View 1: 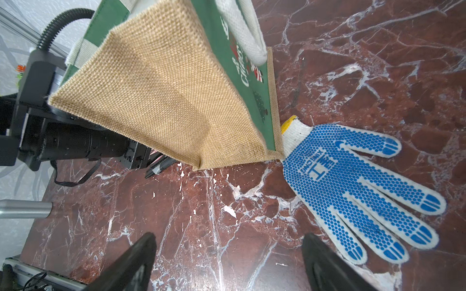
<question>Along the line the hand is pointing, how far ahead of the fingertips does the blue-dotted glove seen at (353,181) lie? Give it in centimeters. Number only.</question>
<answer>12.4</answer>
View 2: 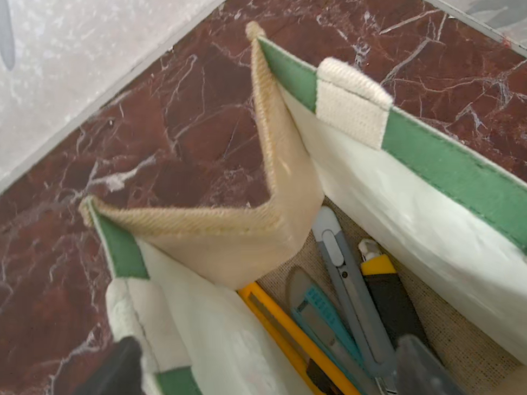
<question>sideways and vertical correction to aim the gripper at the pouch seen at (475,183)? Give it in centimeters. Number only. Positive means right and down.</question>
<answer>8.5, -0.7</answer>
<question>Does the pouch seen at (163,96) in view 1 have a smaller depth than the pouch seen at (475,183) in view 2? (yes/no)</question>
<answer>no</answer>
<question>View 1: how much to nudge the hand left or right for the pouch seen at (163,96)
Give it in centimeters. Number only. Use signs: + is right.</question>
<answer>-7.7</answer>
